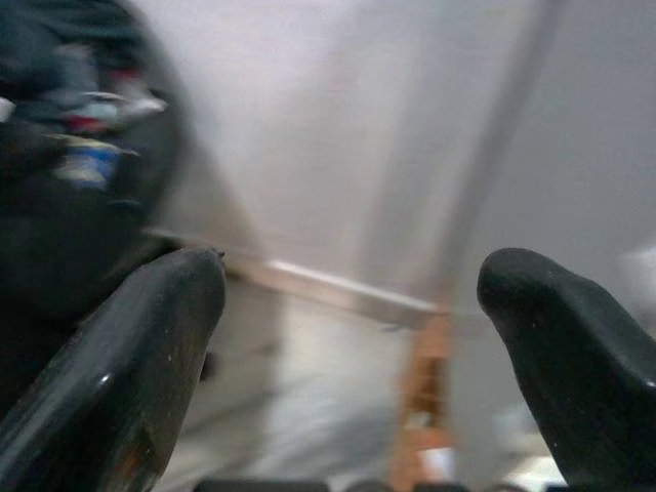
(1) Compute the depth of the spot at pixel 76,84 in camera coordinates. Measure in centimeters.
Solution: Its depth is about 53.2 centimeters.
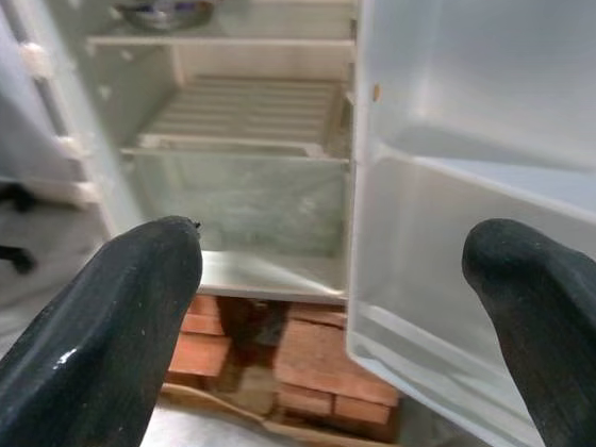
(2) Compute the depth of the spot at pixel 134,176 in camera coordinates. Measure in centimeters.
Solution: Its depth is about 75.0 centimeters.
